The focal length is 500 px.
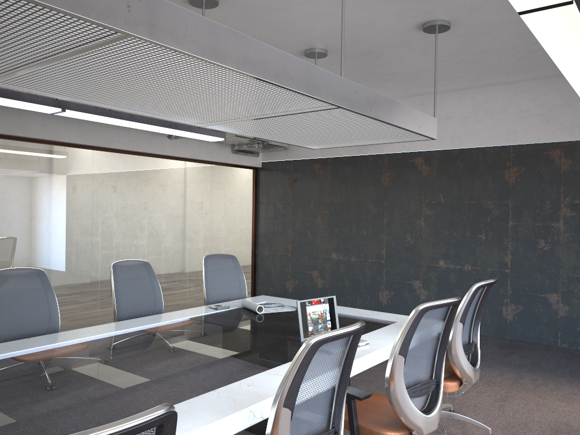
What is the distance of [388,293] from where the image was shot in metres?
7.62

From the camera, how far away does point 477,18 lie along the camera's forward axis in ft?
14.6

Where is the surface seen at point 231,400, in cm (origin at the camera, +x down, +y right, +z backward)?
(81, -26, -224)

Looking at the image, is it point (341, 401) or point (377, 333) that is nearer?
point (341, 401)

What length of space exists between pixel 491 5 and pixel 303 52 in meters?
2.00

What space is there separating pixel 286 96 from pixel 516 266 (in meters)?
4.74

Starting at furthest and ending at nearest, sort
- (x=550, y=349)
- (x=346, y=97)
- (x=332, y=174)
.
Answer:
(x=332, y=174) → (x=550, y=349) → (x=346, y=97)

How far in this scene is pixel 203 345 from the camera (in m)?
3.17

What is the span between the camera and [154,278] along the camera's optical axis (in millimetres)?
4470

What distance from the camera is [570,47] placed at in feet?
8.35

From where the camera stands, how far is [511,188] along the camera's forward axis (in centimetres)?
658

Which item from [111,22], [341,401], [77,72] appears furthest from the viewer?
[77,72]

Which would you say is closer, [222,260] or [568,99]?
[222,260]

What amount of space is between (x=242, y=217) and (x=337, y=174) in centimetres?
193

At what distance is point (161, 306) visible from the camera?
445cm

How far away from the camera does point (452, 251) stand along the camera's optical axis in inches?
277

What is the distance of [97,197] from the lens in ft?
22.0

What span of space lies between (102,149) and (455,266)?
16.7 ft

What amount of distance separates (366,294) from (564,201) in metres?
3.09

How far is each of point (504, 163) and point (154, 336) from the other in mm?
5181

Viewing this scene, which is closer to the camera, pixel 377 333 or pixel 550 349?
pixel 377 333

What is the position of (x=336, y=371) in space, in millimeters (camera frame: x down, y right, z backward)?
(662, 201, -2162)

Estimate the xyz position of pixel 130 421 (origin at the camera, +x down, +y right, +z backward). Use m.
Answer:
(0.41, -0.32, -1.01)
